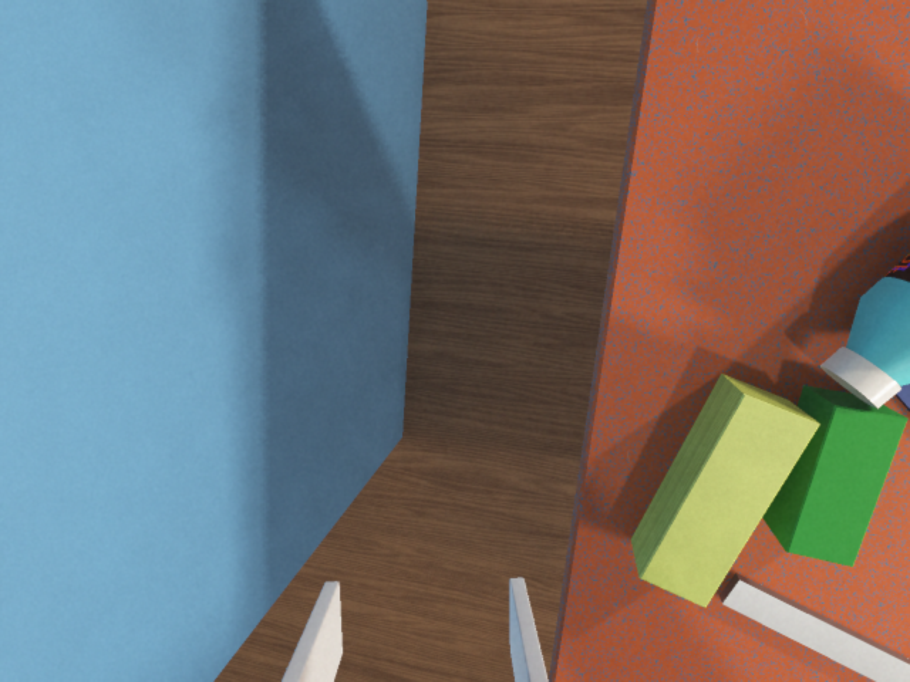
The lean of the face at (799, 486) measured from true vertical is 1 deg.
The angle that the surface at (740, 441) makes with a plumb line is 90 deg.
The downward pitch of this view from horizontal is 73 deg.
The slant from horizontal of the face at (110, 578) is 90 deg.
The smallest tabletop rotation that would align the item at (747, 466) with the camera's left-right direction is 70 deg.
